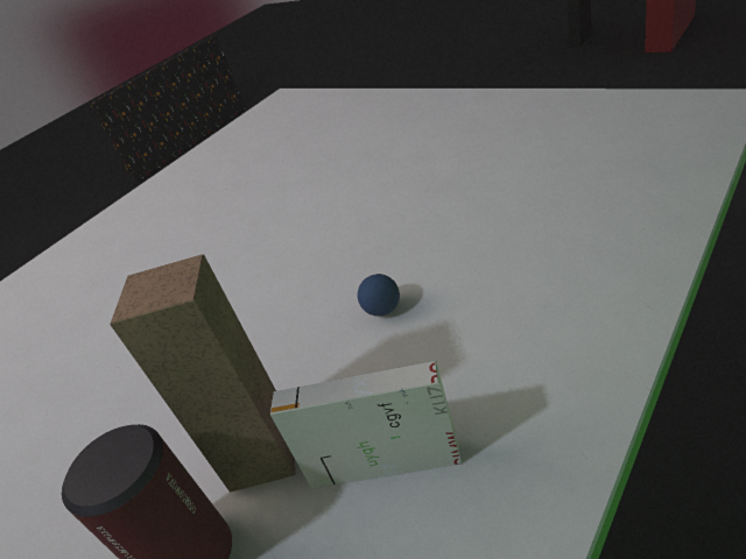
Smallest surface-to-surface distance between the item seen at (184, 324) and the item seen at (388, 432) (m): 0.015 meters
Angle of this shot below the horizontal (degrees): 37°
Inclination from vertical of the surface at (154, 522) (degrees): 0°
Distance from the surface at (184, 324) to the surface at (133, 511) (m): 0.116 meters
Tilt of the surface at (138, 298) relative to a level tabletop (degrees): 0°
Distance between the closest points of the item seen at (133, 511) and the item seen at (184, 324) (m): 0.021 meters
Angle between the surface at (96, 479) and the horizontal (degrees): 0°
